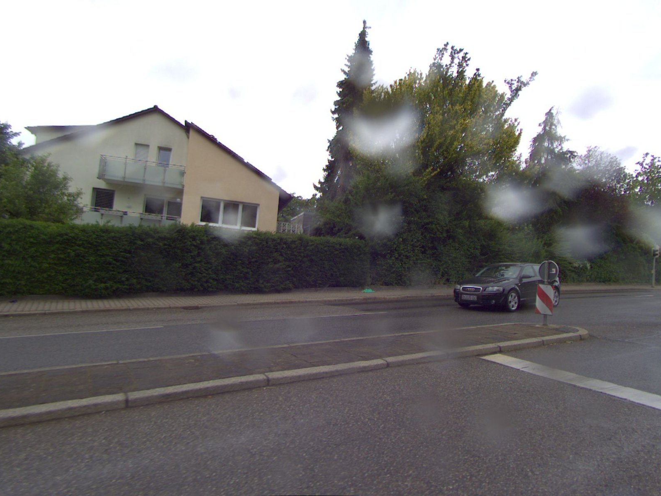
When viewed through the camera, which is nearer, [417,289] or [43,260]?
[43,260]

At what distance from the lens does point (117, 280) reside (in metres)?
12.3

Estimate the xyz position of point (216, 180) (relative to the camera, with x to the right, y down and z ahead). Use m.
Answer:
(-6.41, -3.65, 22.54)

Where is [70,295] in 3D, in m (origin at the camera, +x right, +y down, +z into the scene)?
(-7.73, 1.37, 11.76)

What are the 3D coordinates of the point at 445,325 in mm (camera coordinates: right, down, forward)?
(2261, 1478, 8143)

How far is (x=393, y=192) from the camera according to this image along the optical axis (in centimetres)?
1833

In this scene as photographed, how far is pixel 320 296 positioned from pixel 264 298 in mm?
2131

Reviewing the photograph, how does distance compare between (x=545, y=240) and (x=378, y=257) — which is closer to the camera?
(x=378, y=257)

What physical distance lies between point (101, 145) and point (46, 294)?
546 inches

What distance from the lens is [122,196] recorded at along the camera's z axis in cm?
2264

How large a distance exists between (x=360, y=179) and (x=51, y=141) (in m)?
17.2

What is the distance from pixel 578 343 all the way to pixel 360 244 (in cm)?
1042

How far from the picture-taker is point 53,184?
44.1 ft

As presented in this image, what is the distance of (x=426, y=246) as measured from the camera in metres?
20.4

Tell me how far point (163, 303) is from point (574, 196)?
85.6 ft

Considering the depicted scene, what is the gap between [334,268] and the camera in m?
16.8

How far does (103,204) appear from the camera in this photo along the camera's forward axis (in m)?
25.5

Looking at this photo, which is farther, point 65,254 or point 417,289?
point 417,289

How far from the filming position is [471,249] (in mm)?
22020

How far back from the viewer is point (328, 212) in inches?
767

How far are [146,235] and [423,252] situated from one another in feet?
41.0

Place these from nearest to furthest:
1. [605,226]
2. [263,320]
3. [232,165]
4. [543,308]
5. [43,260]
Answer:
[543,308]
[43,260]
[263,320]
[232,165]
[605,226]

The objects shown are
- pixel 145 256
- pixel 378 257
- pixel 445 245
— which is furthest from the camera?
pixel 445 245
